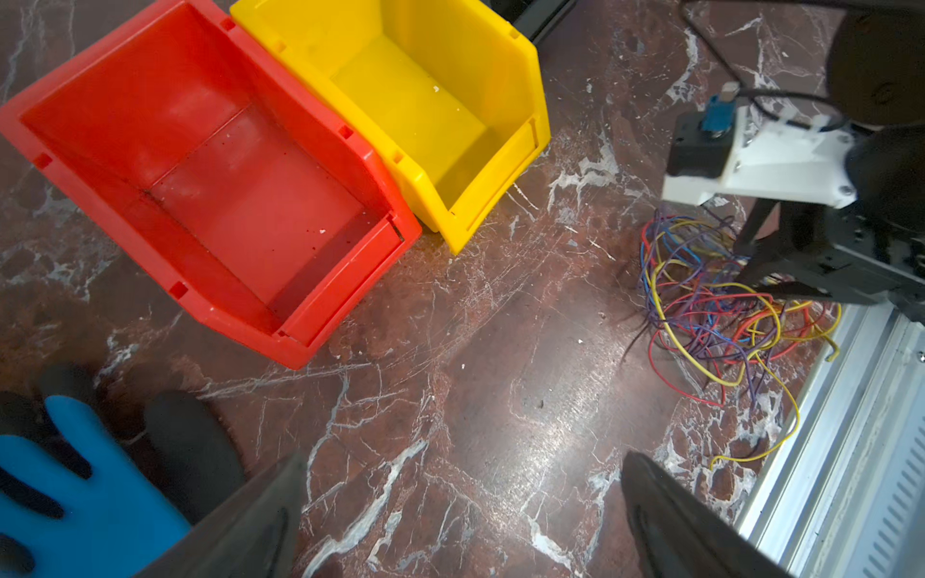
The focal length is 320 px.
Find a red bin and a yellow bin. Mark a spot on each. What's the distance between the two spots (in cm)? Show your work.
Red bin: pixel (242, 193), depth ~ 24.3 cm
Yellow bin: pixel (425, 71), depth ~ 28.1 cm
Offset in the image plane ~ 17.3 cm
Depth offset = 28.1 - 24.3 = 3.8 cm
Total distance = sqrt(offset in the image plane**2 + depth offset**2) = sqrt(17.3**2 + 3.8**2) = 17.7 cm
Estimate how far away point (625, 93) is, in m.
0.31
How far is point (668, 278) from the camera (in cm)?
28.5
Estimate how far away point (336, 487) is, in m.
0.22
